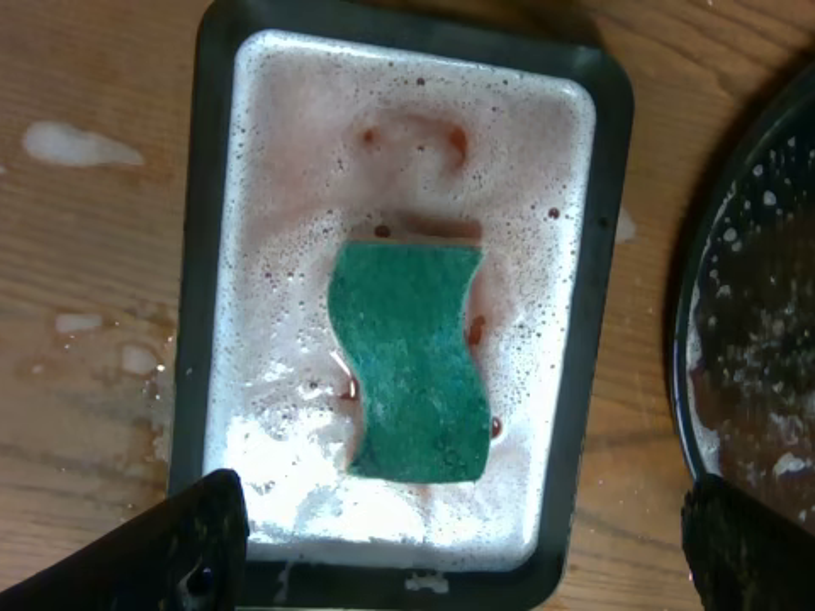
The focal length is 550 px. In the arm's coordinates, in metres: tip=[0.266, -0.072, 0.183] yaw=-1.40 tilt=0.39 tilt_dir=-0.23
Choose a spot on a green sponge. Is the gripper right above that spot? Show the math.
Green sponge: pixel (399, 282)
Spot straight below the gripper: (409, 344)
Gap right in the image ≈ -0.004 m
Gap up in the image ≈ 0.028 m
Image right, in the arm's axes = (cos(yaw), sin(yaw)) = (cos(-1.40), sin(-1.40)) = (0.170, -0.985)
Image up, in the arm's axes = (-sin(yaw), cos(yaw)) = (0.985, 0.170)
Move = gap right × image right + gap up × image up = -0.004 × (0.170, -0.985) + 0.028 × (0.985, 0.170) = (0.027, 0.009) m
New position = tip + move = (0.266, -0.072) + (0.027, 0.009) = (0.293, -0.063) m
Distance to move = √(0.027² + 0.009²) = 0.028 m
Lined up (within 0.02 m)? 0.028 ≥ 0.02, so no
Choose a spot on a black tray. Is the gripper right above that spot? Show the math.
Black tray: pixel (323, 586)
Spot straight below the gripper: (409, 344)
Gap right in the image ≈ -0.042 m
Gap up in the image ≈ -0.123 m
Image right, in the arm's axes = (cos(yaw), sin(yaw)) = (cos(-1.40), sin(-1.40)) = (0.170, -0.985)
Image up, in the arm's axes = (-sin(yaw), cos(yaw)) = (0.985, 0.170)
Move = gap right × image right + gap up × image up = -0.042 × (0.170, -0.985) + (-0.123) × (0.985, 0.170) = (-0.128, 0.020) m
New position = tip + move = (0.266, -0.072) + (-0.128, 0.020) = (0.138, -0.052) m
Distance to move = √((-0.128)² + 0.020²) = 0.130 m
Lined up (within 0.02 m)? 0.130 ≥ 0.02, so no
